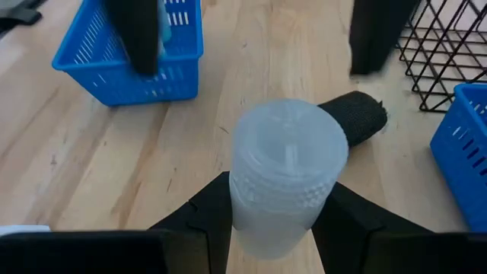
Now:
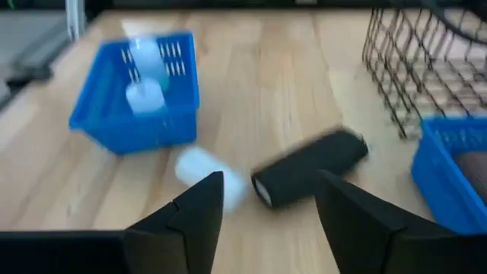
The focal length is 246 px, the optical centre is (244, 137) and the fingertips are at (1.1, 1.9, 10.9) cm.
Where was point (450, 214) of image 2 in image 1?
[474, 193]
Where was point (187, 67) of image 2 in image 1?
[191, 13]
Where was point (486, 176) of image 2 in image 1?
out of view
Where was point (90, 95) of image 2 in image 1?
[77, 36]
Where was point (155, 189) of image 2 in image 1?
[150, 145]
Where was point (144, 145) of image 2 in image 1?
[139, 97]
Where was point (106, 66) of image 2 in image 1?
[98, 7]
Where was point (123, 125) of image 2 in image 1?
[113, 71]
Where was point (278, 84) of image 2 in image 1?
[290, 43]
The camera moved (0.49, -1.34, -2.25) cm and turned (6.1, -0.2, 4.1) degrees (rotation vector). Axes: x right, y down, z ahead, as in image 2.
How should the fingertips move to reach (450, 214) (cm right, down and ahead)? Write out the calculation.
In image 1: (474, 193)
Lens distortion: small
Corrected for the turn = (474, 193) rotated by (-6.1, 0.2, -4.1) degrees = (486, 204)
Shift in x = 486 − 450 = 36 px
Pixels from centre = 486 − 244 = 242 px
Depth = (focal length × move right − pixels from centre × move ahead) / shift = (246 × 0.49 − 242 × (-2.25)) / 36 = (120.54 − (-544.5)) / 36 = 665.04 / 36 = 18.5 cm
Right of the camera ≈ 15.7 cm
Down from the camera ≈ 5.8 cm
From the fingertips = (right, down, depth) − fingertips = (15.7, 5.8, 18.5) − (1.1, 1.9, 10.9) = (14.6, 3.9, 7.6) cm
If I closed now, would that point be between the fingertips? no
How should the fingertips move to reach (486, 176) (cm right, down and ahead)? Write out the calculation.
In image 1: out of view, so can't triangulate
Estimated depth ≈ 18.6 cm
Right of the camera ≈ 18.5 cm
Down from the camera ≈ 3.0 cm
From the fingertips = (right, down, depth) − fingertips = (18.5, 3.0, 18.6) − (1.1, 1.9, 10.9) = (17.4, 1.1, 7.7) cm
If I closed now, would that point be between the fingertips? no
